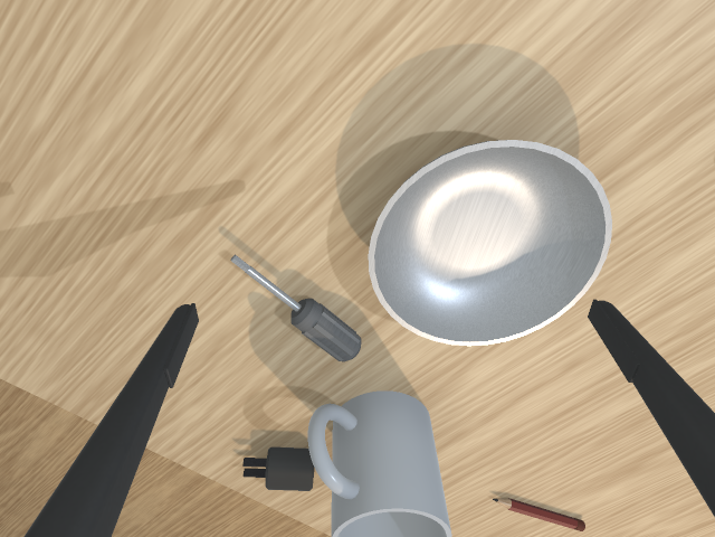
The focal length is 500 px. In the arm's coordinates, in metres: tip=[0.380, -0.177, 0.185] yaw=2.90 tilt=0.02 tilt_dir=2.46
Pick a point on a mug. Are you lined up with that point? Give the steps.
Mug: pixel (380, 467)
Spot straight below the gripper: (367, 121)
Error right in the image ≈ 0.006 m
Error up in the image ≈ -0.182 m
Image right, in the arm's axes = (cos(yaw), sin(yaw)) = (cos(2.90), sin(2.90)) = (-0.971, 0.239)
Image up, in the arm's axes = (-sin(yaw), cos(yaw)) = (-0.239, -0.971)
Move = error right × image right + error up × image up = 0.006 × (-0.971, 0.239) + (-0.182) × (-0.239, -0.971) = (0.038, 0.178) m
Goal = tip + move = (0.380, -0.177) + (0.038, 0.178) = (0.418, 0.001) m
Distance to move = √(0.038² + 0.178²) = 0.182 m
Lined up (within 0.02 m)? 0.182 ≥ 0.02, so no
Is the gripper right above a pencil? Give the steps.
Pencil: pixel (542, 514)
Spot straight below the gripper: (367, 121)
Error right in the image ≈ 0.147 m
Error up in the image ≈ -0.327 m
Image right, in the arm's axes = (cos(yaw), sin(yaw)) = (cos(2.90), sin(2.90)) = (-0.971, 0.239)
Image up, in the arm's axes = (-sin(yaw), cos(yaw)) = (-0.239, -0.971)
Move = error right × image right + error up × image up = 0.147 × (-0.971, 0.239) + (-0.327) × (-0.239, -0.971) = (-0.065, 0.353) m
Goal = tip + move = (0.380, -0.177) + (-0.065, 0.353) = (0.315, 0.176) m
Distance to move = √((-0.065)² + 0.353²) = 0.359 m
Lined up (within 0.02 m)? 0.359 ≥ 0.02, so no
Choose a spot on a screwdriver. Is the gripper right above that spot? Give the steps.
Screwdriver: pixel (313, 320)
Spot straight below the gripper: (367, 121)
Error right in the image ≈ -0.030 m
Error up in the image ≈ -0.103 m
Image right, in the arm's axes = (cos(yaw), sin(yaw)) = (cos(2.90), sin(2.90)) = (-0.971, 0.239)
Image up, in the arm's axes = (-sin(yaw), cos(yaw)) = (-0.239, -0.971)
Move = error right × image right + error up × image up = -0.030 × (-0.971, 0.239) + (-0.103) × (-0.239, -0.971) = (0.054, 0.093) m
Goal = tip + move = (0.380, -0.177) + (0.054, 0.093) = (0.434, -0.084) m
Distance to move = √(0.054² + 0.093²) = 0.108 m
Lined up (within 0.02 m)? 0.108 ≥ 0.02, so no
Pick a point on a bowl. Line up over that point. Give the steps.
Bowl: pixel (489, 243)
Spot straight below the gripper: (367, 121)
Error right in the image ≈ 0.065 m
Error up in the image ≈ -0.064 m
Image right, in the arm's axes = (cos(yaw), sin(yaw)) = (cos(2.90), sin(2.90)) = (-0.971, 0.239)
Image up, in the arm's axes = (-sin(yaw), cos(yaw)) = (-0.239, -0.971)
Move = error right × image right + error up × image up = 0.065 × (-0.971, 0.239) + (-0.064) × (-0.239, -0.971) = (-0.048, 0.078) m
Goal = tip + move = (0.380, -0.177) + (-0.048, 0.078) = (0.332, -0.099) m
Distance to move = √((-0.048)² + 0.078²) = 0.092 m
Lined up to begin with (within 0.02 m)? 0.092 ≥ 0.02, so no
